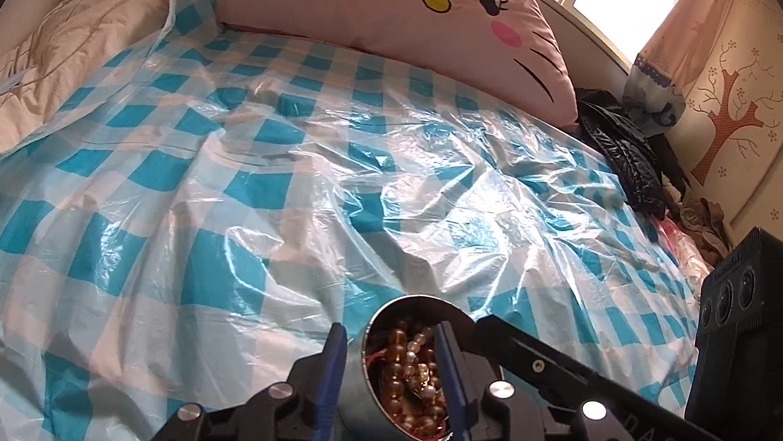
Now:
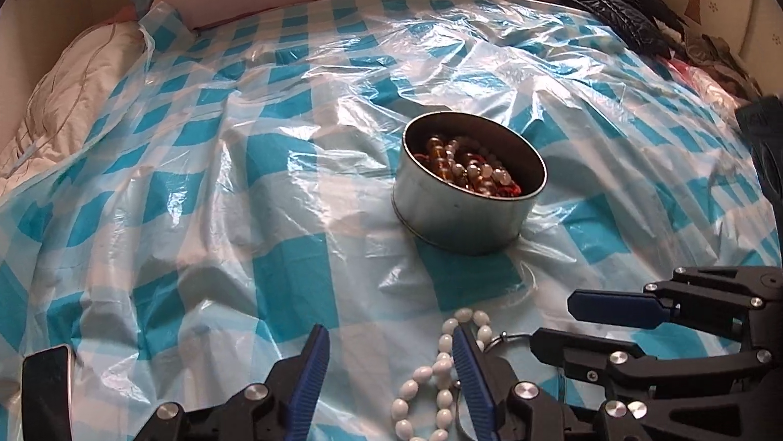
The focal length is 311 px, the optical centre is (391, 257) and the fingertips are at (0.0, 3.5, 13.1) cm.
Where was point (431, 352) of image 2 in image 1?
out of view
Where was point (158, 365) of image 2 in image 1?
out of view
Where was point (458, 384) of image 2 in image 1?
out of view
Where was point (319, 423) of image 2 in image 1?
out of view
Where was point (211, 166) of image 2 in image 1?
[153, 239]
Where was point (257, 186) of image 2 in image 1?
[188, 313]
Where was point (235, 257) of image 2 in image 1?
[150, 389]
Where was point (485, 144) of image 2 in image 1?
[451, 341]
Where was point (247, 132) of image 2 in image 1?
[201, 219]
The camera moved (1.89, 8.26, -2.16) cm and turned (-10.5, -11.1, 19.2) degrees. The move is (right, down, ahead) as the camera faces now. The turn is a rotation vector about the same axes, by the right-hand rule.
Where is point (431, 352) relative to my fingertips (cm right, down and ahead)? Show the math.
Same point in image 1: out of view, so can't triangulate
Depth by eye ≈ 15.0 cm
Right of the camera ≈ 2.0 cm
Down from the camera ≈ 4.8 cm
Offset = (right, down, depth) - fingertips = (2.0, 4.8, 15.0) - (0.0, 3.5, 13.1) = (2.0, 1.3, 1.9) cm
Between the fingers? no
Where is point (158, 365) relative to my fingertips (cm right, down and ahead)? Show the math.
Same point in image 1: out of view, so can't triangulate
Depth by eye ≈ 14.9 cm
Right of the camera ≈ -14.9 cm
Down from the camera ≈ 7.0 cm
Offset = (right, down, depth) - fingertips = (-14.9, 7.0, 14.9) - (0.0, 3.5, 13.1) = (-14.9, 3.5, 1.8) cm
Between the fingers? no
